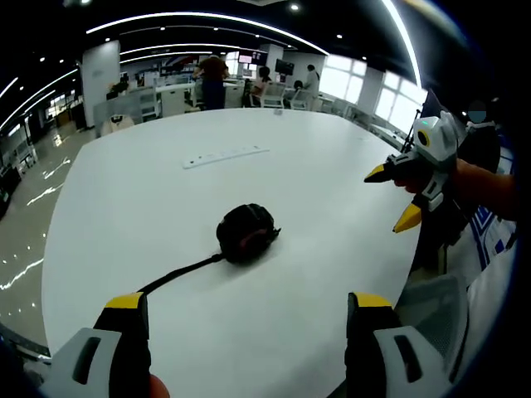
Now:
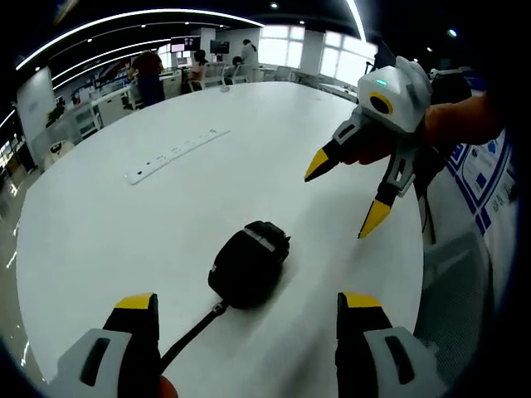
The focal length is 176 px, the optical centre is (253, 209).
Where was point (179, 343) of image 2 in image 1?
[176, 272]
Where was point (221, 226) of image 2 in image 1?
hidden
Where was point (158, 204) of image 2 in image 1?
[200, 186]
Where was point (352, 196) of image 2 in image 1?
[350, 221]
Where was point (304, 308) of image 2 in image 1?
[275, 281]
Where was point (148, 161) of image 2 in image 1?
[200, 155]
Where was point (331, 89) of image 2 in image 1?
[381, 132]
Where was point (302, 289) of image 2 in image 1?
[279, 268]
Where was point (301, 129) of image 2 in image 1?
[330, 161]
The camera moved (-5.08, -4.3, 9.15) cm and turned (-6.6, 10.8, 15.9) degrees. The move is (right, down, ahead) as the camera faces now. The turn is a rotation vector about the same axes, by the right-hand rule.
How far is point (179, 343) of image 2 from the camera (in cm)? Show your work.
Match in image 1: (176, 272)
Lens distortion: too large to triangulate
Depth ≈ 13.9 cm
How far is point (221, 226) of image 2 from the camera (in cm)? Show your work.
Match in image 1: hidden, so can't triangulate
Depth ≈ 24.7 cm
